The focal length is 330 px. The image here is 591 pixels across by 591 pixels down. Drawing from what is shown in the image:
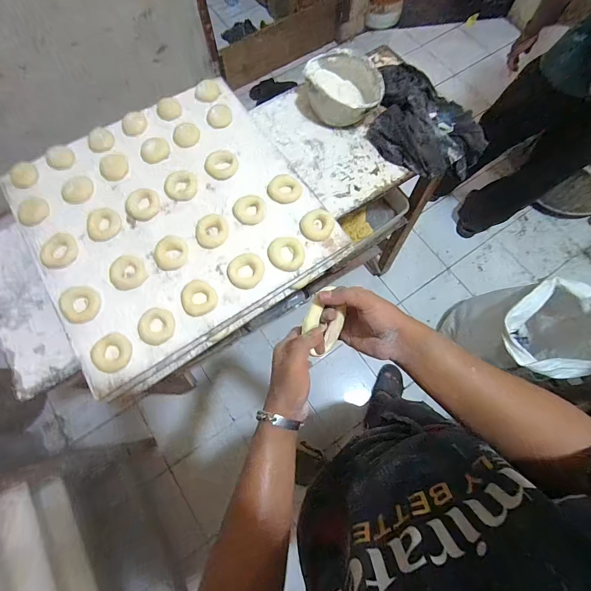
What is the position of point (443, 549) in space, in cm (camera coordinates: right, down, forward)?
(10.7, 18.3, 23.7)

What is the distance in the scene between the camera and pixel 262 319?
1.292m

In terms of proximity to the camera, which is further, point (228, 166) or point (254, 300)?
point (228, 166)

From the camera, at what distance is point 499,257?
1667 mm

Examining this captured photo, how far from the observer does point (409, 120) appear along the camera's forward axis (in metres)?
0.816

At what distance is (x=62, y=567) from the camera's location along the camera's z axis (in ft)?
2.158

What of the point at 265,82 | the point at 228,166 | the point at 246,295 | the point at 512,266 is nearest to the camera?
the point at 246,295

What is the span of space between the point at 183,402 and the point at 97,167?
96.2 cm

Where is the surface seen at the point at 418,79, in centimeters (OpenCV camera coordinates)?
(32.6, -57.1, 87.0)

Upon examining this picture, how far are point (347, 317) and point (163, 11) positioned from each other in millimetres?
1801

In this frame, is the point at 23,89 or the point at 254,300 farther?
the point at 23,89

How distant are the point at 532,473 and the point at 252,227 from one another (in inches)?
23.58

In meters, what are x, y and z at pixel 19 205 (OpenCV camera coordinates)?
(-0.617, -0.201, 0.735)

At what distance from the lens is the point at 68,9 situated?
130.0 cm

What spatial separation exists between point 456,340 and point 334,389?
1.823 feet

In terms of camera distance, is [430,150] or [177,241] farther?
[430,150]

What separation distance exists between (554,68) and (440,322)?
993mm

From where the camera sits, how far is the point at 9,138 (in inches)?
58.84

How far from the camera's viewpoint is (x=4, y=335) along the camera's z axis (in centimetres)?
68.6

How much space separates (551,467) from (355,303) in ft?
0.815

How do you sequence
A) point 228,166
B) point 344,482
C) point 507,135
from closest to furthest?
point 344,482
point 228,166
point 507,135

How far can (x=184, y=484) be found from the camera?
131.7cm

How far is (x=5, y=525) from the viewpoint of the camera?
603mm
